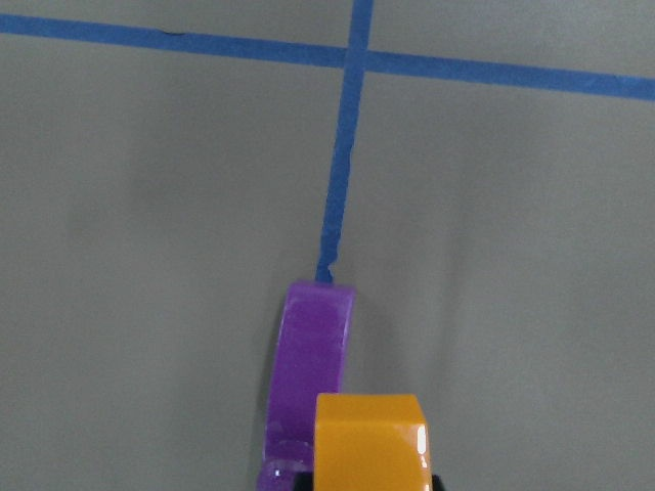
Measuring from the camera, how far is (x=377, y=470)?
0.130 m

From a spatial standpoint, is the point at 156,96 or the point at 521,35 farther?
the point at 156,96

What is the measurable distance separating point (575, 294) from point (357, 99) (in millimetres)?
142

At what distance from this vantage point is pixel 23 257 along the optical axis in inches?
10.33

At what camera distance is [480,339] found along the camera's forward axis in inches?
9.23

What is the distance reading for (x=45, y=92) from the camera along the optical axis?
255 mm

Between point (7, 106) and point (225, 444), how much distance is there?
21.9cm

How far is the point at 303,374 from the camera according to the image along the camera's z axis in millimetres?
210

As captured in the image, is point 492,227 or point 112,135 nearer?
point 492,227

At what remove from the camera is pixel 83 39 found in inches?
9.85

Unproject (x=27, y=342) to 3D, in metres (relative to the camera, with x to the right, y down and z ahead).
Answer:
(-0.169, 0.055, 0.265)

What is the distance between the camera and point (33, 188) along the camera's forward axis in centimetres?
25.9

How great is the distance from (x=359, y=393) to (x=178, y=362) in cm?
9.8

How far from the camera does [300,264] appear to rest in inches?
9.58

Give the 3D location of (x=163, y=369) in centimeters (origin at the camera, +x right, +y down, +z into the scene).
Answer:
(-8.9, 6.8, 25.6)

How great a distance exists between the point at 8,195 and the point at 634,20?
0.330 m

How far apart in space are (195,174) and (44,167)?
0.283ft

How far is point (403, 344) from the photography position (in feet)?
0.785

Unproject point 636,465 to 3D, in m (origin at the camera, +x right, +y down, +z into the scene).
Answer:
(0.149, 0.108, 0.228)

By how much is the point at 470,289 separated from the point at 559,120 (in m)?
0.091
